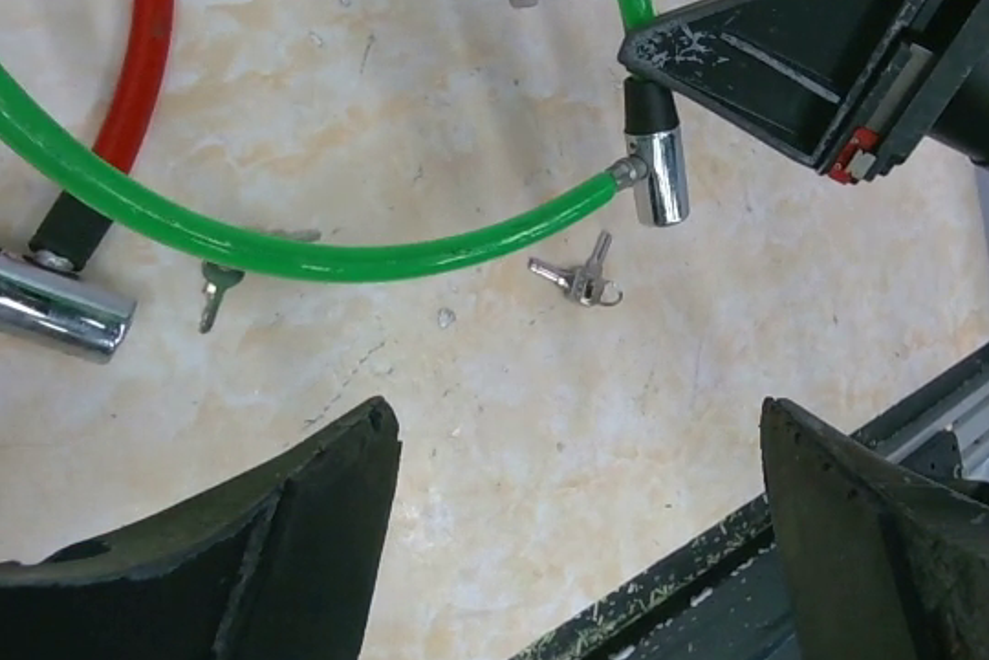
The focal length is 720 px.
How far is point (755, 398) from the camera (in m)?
0.461
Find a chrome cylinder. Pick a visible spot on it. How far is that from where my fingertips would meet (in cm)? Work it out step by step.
Where the fingertips would meet: pixel (581, 418), depth ≈ 14.9 cm
Chrome cylinder: pixel (57, 310), depth ≈ 21.9 cm
Forward = object depth - fingertip depth = 21.9 - 14.9 = 7.0 cm
Right of the fingertips ≈ -16.2 cm
Down from the fingertips ≈ -2.4 cm
Total distance = √(forward² + right² + down²) = √(7.0² + (-16.2)² + (-2.4)²) = 17.8 cm
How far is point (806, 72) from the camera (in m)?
0.244
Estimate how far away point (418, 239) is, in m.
0.321
